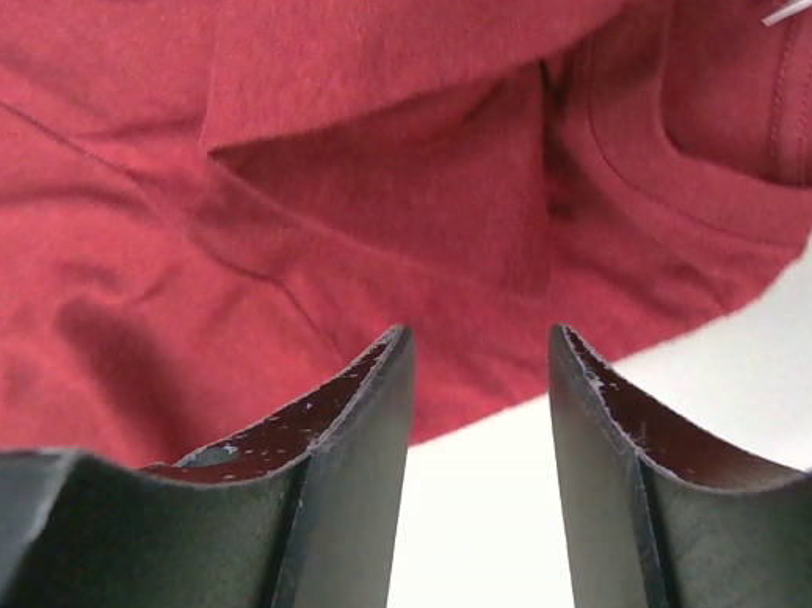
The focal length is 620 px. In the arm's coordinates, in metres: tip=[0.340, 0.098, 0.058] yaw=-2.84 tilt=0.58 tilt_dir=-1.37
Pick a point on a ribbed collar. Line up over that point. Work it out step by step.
Ribbed collar: at (698, 174)
Spot straight below the gripper: (472, 285)
Gap right in the picture ≈ 0.062 m
Gap up in the picture ≈ 0.036 m
Picture right, in the arm's axes = (cos(yaw), sin(yaw)) = (cos(-2.84), sin(-2.84)) = (-0.955, -0.297)
Picture up, in the arm's axes = (-sin(yaw), cos(yaw)) = (0.297, -0.955)
Move = gap right × picture right + gap up × picture up = 0.062 × (-0.955, -0.297) + 0.036 × (0.297, -0.955) = (-0.049, -0.053) m
Target = tip + move = (0.340, 0.098) + (-0.049, -0.053) = (0.291, 0.045) m
Length of the move = √((-0.049)² + (-0.053)²) = 0.072 m
Lined up before moving (within 0.02 m)? 0.072 ≥ 0.02, so no
